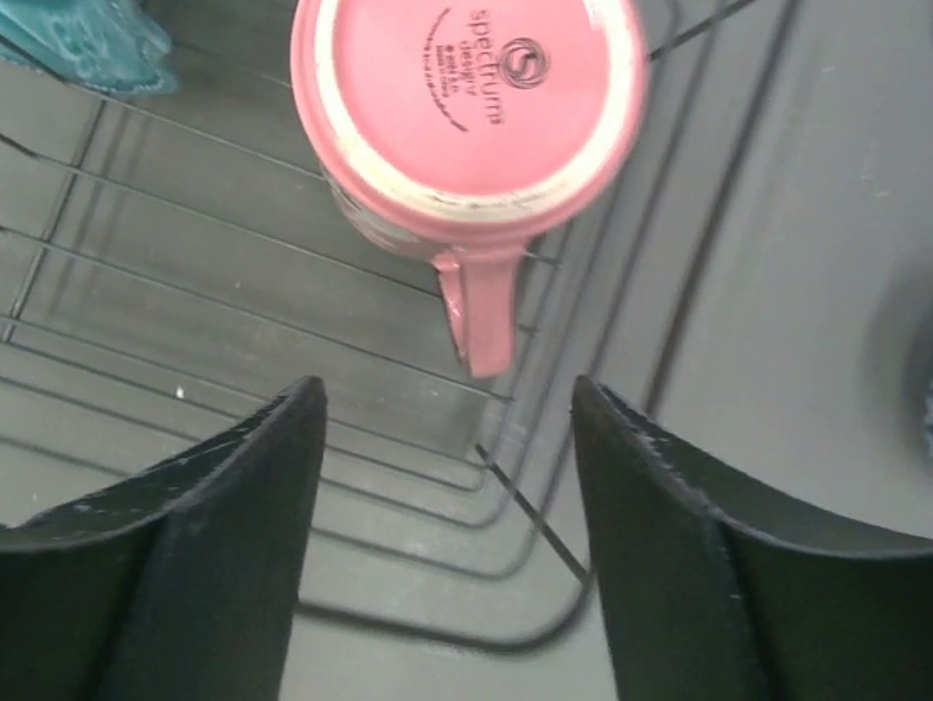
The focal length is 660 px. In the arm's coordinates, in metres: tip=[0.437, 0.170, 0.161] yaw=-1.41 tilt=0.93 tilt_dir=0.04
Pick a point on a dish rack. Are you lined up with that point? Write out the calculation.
Dish rack: at (149, 263)
Going straight down, the gripper lands at: (400, 362)
Gap right in the image ≈ -0.105 m
Gap up in the image ≈ 0.041 m
Image right, in the arm's axes = (cos(yaw), sin(yaw)) = (cos(-1.41), sin(-1.41)) = (0.160, -0.987)
Image up, in the arm's axes = (-sin(yaw), cos(yaw)) = (0.987, 0.160)
Move = gap right × image right + gap up × image up = -0.105 × (0.160, -0.987) + 0.041 × (0.987, 0.160) = (0.024, 0.110) m
Target = tip + move = (0.437, 0.170) + (0.024, 0.110) = (0.461, 0.280) m
Length of the move = √(0.024² + 0.110²) = 0.113 m
Lined up (within 0.02 m)? 0.113 ≥ 0.02, so no
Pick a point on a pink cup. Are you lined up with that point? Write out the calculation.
Pink cup: at (470, 61)
Going straight down, the gripper lands at: (400, 362)
Gap right in the image ≈ 0.005 m
Gap up in the image ≈ 0.077 m
Image right, in the arm's axes = (cos(yaw), sin(yaw)) = (cos(-1.41), sin(-1.41)) = (0.160, -0.987)
Image up, in the arm's axes = (-sin(yaw), cos(yaw)) = (0.987, 0.160)
Move = gap right × image right + gap up × image up = 0.005 × (0.160, -0.987) + 0.077 × (0.987, 0.160) = (0.077, 0.007) m
Target = tip + move = (0.437, 0.170) + (0.077, 0.007) = (0.514, 0.177) m
Length of the move = √(0.077² + 0.007²) = 0.077 m
Lined up (within 0.02 m)? 0.077 ≥ 0.02, so no
